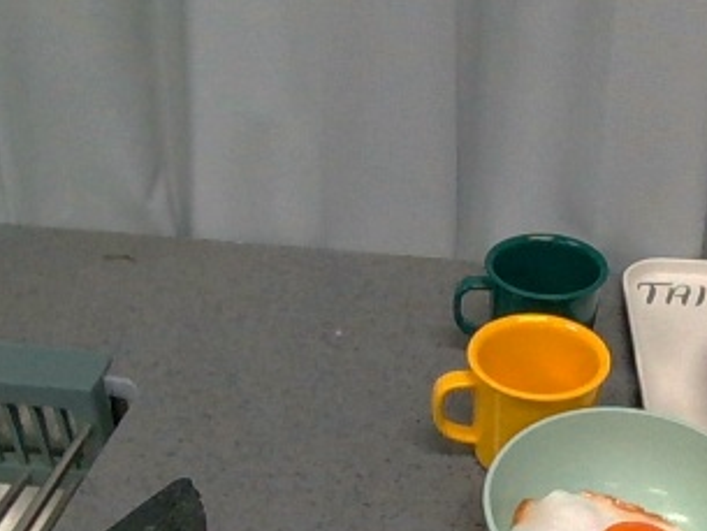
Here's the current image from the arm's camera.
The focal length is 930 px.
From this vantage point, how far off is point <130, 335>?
approx. 64.6 centimeters
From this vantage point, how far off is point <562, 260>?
approx. 59.0 centimeters
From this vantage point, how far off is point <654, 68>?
approx. 61.2 centimeters
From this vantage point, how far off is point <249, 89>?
approx. 69.0 centimeters
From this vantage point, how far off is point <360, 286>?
approx. 69.0 centimeters
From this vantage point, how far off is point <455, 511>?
approx. 47.9 centimeters
